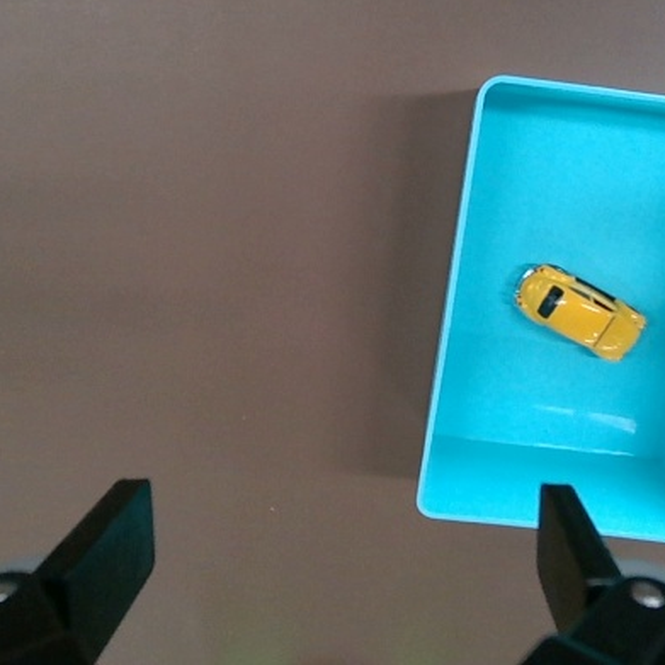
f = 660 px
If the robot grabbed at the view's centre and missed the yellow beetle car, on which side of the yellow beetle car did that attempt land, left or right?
Left.
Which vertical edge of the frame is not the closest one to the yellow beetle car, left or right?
Left.
